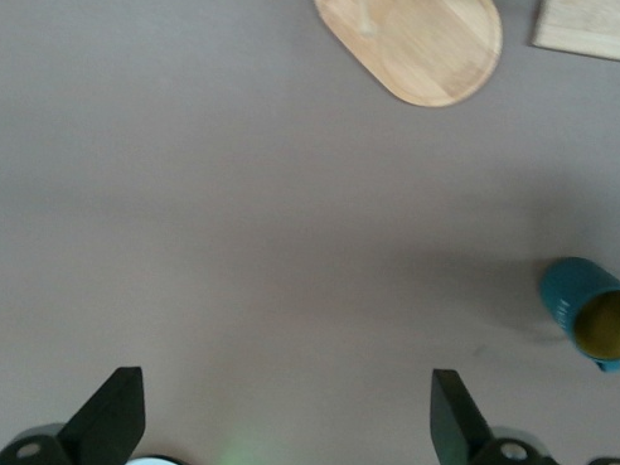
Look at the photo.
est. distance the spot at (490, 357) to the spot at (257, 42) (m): 0.469
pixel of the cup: (599, 316)
